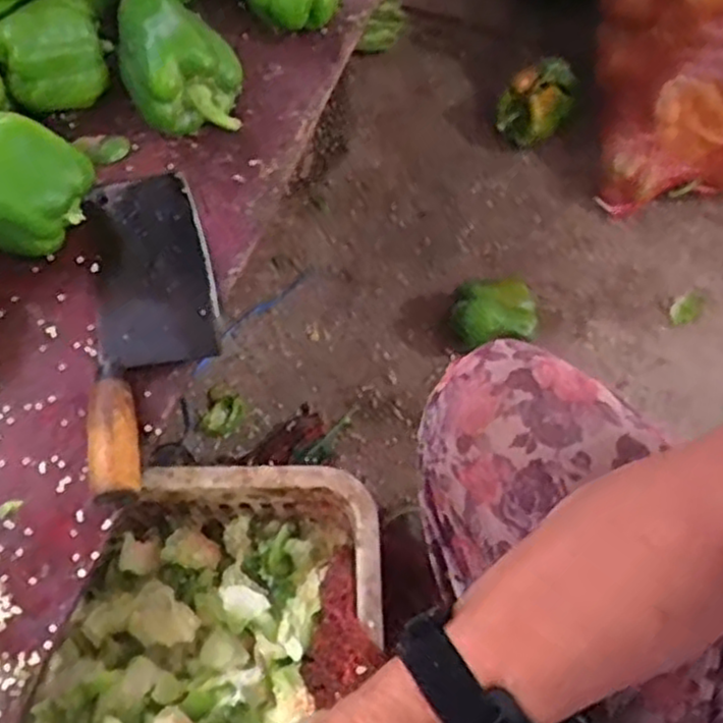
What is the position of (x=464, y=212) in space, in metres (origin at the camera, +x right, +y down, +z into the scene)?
(0.142, -0.205, 1.040)

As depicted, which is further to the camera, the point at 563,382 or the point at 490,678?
the point at 563,382

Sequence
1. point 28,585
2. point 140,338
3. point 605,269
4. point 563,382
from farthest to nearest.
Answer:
point 605,269 → point 140,338 → point 28,585 → point 563,382

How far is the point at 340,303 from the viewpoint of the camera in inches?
38.11

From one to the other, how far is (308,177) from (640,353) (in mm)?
494

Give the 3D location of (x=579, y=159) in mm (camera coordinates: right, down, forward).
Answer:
(291, -270, 1011)

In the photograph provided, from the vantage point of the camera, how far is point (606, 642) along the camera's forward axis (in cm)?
30.9

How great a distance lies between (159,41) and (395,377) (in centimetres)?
45.3

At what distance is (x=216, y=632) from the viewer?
0.568 m

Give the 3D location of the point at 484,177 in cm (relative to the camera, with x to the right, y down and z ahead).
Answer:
(17.1, -25.6, 105.5)

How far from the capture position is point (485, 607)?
0.319 meters

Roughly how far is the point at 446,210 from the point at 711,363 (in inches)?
15.35

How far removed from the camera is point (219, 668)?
556 millimetres

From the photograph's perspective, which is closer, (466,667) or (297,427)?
(466,667)

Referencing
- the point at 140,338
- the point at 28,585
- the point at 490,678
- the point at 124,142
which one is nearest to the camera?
the point at 490,678

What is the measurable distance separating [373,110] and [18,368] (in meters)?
0.740

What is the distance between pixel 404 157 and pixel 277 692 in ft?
2.563

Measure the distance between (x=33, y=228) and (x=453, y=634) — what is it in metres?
0.422

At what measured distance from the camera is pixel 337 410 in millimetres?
882

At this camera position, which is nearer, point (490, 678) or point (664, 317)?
point (490, 678)

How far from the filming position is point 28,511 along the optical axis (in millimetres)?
512

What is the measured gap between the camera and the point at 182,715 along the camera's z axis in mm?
528

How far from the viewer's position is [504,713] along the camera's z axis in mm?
304
